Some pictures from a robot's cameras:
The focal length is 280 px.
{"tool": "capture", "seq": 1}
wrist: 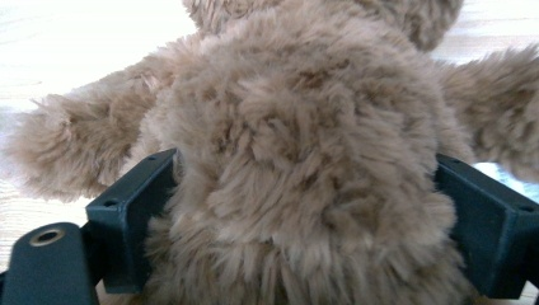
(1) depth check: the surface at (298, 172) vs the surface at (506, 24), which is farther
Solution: Probably the surface at (506, 24).
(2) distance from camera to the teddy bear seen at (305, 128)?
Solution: Roughly 79 mm from the viewpoint.
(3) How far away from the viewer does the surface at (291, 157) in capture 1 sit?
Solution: That's 76 mm.
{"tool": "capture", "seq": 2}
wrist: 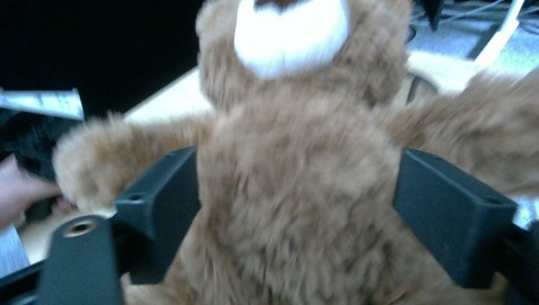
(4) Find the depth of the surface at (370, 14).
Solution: About 151 mm from the camera.
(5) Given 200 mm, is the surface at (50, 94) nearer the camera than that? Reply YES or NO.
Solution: NO
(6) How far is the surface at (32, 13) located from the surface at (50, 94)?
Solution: roughly 920 mm
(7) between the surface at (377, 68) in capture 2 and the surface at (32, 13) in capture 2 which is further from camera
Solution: The surface at (32, 13) in capture 2 is deeper.
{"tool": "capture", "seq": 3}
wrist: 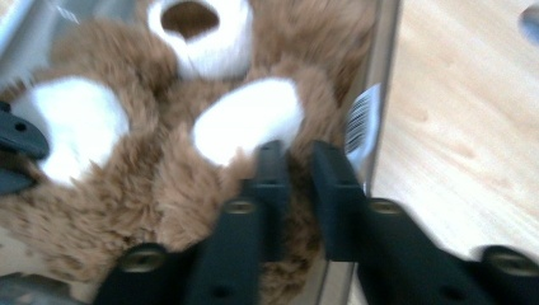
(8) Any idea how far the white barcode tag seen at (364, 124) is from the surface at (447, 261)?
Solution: About 62 mm apart.
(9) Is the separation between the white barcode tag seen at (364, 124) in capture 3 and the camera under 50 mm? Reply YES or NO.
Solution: NO
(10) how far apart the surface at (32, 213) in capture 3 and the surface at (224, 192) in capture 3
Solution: My estimate is 79 mm.
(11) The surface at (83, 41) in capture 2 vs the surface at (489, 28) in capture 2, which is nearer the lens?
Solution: The surface at (83, 41) in capture 2, I think.
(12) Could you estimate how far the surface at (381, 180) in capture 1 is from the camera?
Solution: Around 74 mm.
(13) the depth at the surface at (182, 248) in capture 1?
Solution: 73 mm, roughly.
